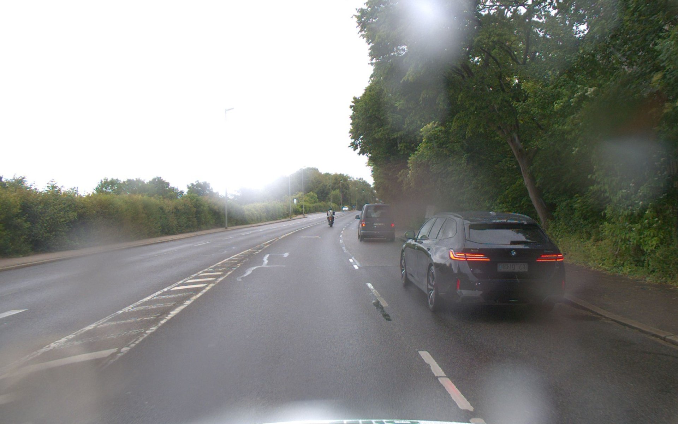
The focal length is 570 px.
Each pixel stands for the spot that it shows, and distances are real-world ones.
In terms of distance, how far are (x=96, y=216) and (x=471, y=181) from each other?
699 inches

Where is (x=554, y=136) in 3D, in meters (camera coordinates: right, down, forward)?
(5.36, -1.76, 14.59)

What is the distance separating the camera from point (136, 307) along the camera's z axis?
8.79 meters

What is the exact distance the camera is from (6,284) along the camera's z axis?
517 inches

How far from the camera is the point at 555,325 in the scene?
7473 mm

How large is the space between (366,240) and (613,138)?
53.9 feet

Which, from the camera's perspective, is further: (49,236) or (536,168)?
(49,236)

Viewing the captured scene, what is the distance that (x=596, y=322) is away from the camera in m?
7.57

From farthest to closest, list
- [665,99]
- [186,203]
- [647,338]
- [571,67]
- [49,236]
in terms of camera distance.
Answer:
1. [186,203]
2. [49,236]
3. [571,67]
4. [665,99]
5. [647,338]

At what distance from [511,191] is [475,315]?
1948 centimetres

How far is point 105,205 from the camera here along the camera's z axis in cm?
2917

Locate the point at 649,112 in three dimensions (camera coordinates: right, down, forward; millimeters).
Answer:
(5709, -1710, 10685)

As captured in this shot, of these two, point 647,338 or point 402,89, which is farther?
point 402,89

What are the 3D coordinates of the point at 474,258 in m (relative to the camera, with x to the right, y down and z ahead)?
(1.72, 0.63, 7.55)

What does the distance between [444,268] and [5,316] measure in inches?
259

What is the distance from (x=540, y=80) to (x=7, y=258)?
18636mm

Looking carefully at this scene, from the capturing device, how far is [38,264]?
18.8 m

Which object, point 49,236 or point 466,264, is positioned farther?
point 49,236

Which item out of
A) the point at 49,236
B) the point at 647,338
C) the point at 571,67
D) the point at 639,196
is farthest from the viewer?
the point at 49,236

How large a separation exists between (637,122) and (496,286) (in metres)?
5.77

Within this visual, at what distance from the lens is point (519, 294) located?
7.49m

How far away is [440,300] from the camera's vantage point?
24.9 feet

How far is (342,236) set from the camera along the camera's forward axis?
31.5 m
